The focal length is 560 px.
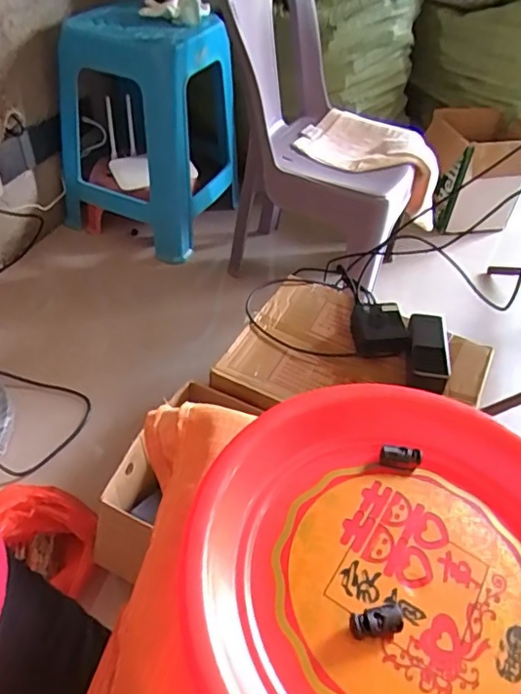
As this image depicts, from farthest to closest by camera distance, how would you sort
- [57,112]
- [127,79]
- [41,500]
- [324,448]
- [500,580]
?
[57,112] > [127,79] > [41,500] > [324,448] > [500,580]

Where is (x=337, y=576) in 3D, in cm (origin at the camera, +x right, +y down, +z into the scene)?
(4.4, 13.2, 33.2)

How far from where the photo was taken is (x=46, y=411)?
1015 mm

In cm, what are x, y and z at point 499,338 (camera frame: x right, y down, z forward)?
(56.7, -2.2, 135.6)

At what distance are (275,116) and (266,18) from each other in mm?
214

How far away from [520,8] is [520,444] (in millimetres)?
1627

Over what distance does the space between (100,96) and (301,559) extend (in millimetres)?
1207

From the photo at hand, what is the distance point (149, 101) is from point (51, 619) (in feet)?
3.333

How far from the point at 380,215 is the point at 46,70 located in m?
0.779

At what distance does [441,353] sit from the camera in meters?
0.867

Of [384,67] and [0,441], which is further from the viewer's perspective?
[384,67]

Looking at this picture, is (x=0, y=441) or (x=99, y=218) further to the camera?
(x=99, y=218)

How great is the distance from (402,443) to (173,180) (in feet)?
3.186

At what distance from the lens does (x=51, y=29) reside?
1127 mm

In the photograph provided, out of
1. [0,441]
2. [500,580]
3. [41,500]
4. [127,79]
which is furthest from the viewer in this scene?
[127,79]

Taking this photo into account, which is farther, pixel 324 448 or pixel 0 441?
pixel 0 441

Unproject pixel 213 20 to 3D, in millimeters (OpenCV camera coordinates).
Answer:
(-97, -666, 1122)

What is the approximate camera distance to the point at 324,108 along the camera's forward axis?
4.028 feet

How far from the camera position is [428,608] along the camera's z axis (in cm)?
32.5

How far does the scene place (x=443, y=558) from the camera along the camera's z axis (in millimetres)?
347

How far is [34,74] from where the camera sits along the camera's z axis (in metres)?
1.184

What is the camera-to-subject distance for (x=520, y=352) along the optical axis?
1.338 metres

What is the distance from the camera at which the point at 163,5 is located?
1126 mm
